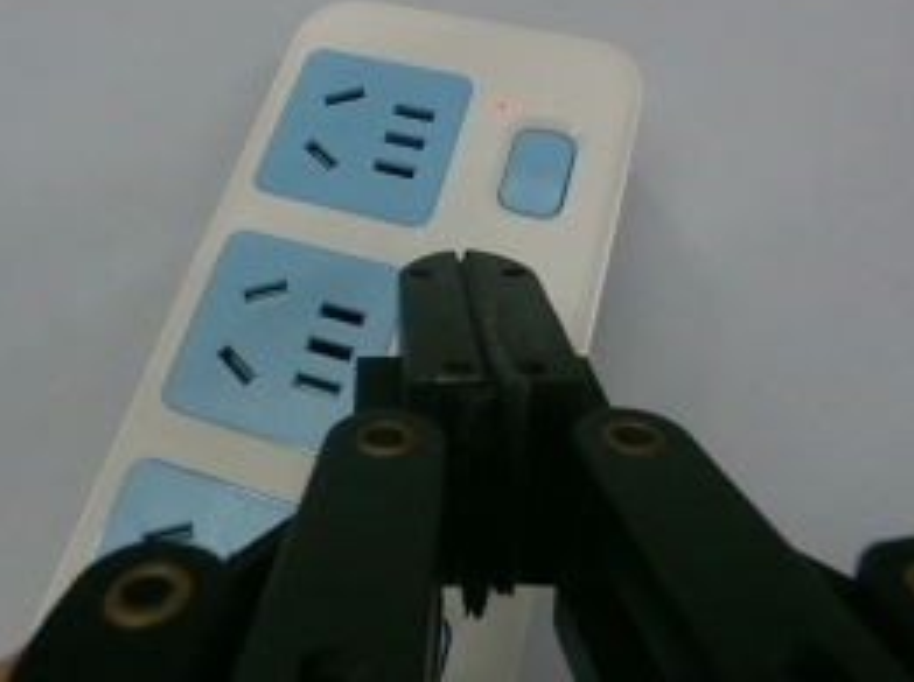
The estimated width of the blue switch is 12 mm.
